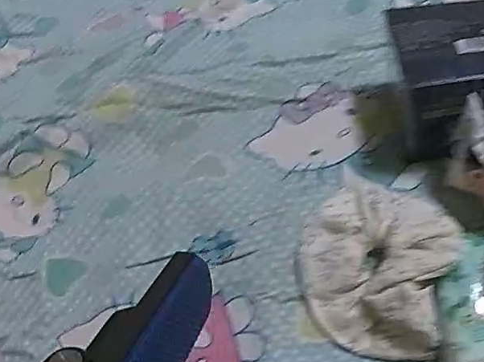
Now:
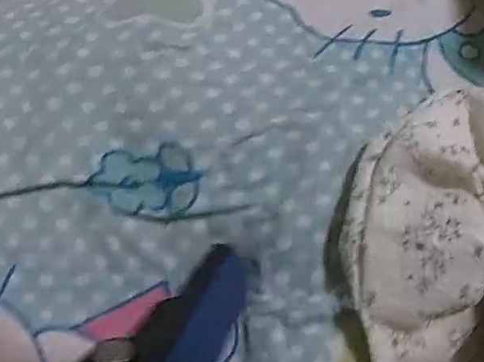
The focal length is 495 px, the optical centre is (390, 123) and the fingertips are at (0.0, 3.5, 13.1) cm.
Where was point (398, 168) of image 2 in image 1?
[316, 228]
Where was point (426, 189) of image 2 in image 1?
[329, 235]
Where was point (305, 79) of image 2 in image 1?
[277, 193]
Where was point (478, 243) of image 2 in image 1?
[348, 256]
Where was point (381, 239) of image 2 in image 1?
[309, 259]
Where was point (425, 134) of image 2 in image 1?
[325, 211]
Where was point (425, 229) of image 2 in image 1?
[327, 252]
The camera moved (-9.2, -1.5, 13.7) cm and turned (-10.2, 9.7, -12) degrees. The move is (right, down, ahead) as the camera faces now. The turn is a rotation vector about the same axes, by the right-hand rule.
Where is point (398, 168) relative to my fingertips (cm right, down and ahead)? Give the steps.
In image 1: (316, 228)
Lens distortion: small
Corrected for the turn = (316, 228) rotated by (10.2, -9.7, 12) degrees = (218, 114)
Parallax in x = 218 − 398 = -180 px
Pixels from centre = 218 − 390 = -172 px
Depth = (focal length × move right − pixels from centre × move ahead) ÷ parallax = (495 × (-9.2) − (-172) × 13.7) ÷ (-180) = (-4554 − (-2356.4)) ÷ (-180) = -2197.6 ÷ (-180) = 12.2 cm
Right of the camera = (x − centre x) × depth ÷ focal length = (398 − 390) × 12.2 ÷ 495 = 0.2 cm
Down from the camera = (y − centre y) × depth ÷ focal length = (168 − 123) × 12.2 ÷ 495 = 1.1 cm
From the fingertips = (right, down, depth) − fingertips = (0.2, 1.1, 12.2) − (0.0, 3.5, 13.1) = (0.2, -2.4, -0.9) cm
Is that point where the fingertips would close? no
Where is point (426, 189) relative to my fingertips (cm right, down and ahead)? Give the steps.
In image 1: (329, 235)
Lens distortion: small
Corrected for the turn = (329, 235) rotated by (10.2, -9.7, 12) degrees = (231, 124)
Parallax in x = 231 − 426 = -195 px
Pixels from centre = 231 − 390 = -159 px
Depth = (focal length × move right − pixels from centre × move ahead) ÷ parallax = (495 × (-9.2) − (-159) × 13.7) ÷ (-195) = (-4554 − (-2178.3)) ÷ (-195) = -2375.7 ÷ (-195) = 12.2 cm
Right of the camera = (x − centre x) × depth ÷ focal length = (426 − 390) × 12.2 ÷ 495 = 0.9 cm
Down from the camera = (y − centre y) × depth ÷ focal length = (189 − 123) × 12.2 ÷ 495 = 1.6 cm
From the fingertips = (right, down, depth) − fingertips = (0.9, 1.6, 12.2) − (0.0, 3.5, 13.1) = (0.9, -1.9, -0.9) cm
Is that point where the fingertips would close? no
